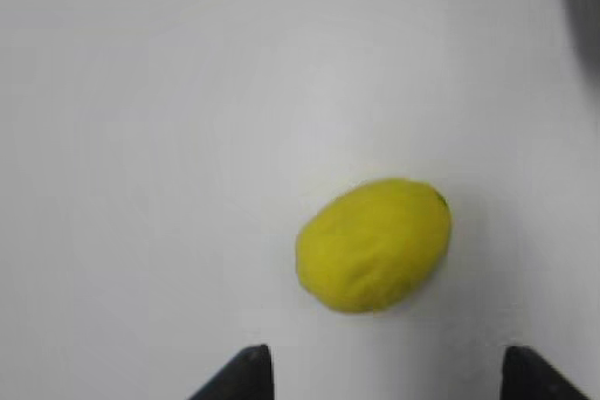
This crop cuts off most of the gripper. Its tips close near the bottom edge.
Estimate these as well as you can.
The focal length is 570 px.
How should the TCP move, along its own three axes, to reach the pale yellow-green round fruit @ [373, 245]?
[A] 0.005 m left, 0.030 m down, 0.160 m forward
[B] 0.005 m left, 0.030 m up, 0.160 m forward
A
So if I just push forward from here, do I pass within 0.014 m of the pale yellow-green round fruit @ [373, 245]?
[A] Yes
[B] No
B
